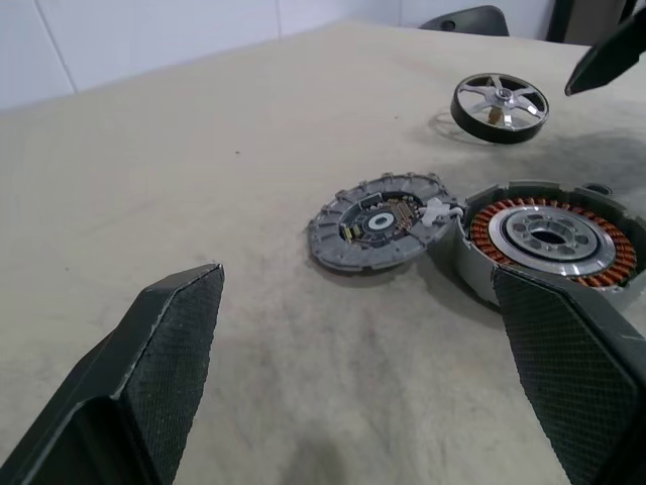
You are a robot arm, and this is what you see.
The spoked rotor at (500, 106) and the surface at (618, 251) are 18.9 cm apart.
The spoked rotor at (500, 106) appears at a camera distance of 33.7 cm.
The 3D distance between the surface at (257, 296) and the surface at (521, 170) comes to 22.3 cm.
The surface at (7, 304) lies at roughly 23.0 cm from the camera.
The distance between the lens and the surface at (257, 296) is 22.0 cm.
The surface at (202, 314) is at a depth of 9.0 cm.
